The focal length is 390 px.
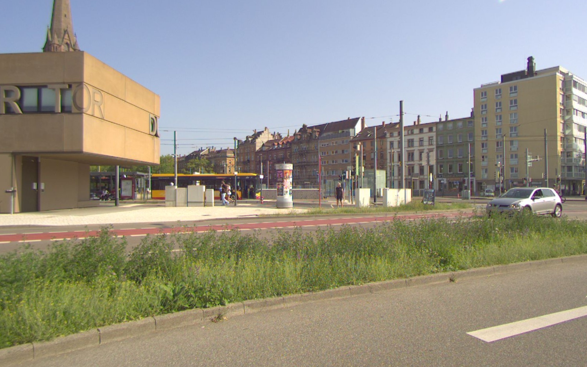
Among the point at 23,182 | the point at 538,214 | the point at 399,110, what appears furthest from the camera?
the point at 399,110

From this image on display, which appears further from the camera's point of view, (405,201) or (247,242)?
(405,201)

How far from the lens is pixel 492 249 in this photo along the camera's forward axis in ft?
23.4

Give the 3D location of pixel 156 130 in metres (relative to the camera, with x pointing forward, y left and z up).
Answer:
(27.04, 9.70, 3.56)

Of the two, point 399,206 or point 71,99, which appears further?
point 399,206

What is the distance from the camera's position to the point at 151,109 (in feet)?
85.7

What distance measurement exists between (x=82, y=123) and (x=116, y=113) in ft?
10.7

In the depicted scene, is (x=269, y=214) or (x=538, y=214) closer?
(x=538, y=214)

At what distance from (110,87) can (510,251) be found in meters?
20.5

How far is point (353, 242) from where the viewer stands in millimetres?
6521

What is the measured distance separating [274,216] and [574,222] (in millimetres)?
11280

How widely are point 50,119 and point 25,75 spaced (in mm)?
2484

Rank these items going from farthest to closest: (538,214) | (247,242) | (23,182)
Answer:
(23,182) > (538,214) > (247,242)

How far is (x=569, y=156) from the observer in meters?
77.8

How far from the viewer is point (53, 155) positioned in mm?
20979

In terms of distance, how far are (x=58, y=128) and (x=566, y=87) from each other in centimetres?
8997

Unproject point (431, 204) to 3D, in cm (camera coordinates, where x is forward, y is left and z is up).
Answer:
(2366, -833, -118)

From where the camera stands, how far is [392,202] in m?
22.6

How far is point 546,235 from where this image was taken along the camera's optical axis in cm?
892

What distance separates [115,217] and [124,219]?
643 mm

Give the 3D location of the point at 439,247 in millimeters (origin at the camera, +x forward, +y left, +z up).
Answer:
(7275, -2689, -1132)

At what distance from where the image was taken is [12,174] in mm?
18504

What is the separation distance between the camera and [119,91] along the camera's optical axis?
71.7ft
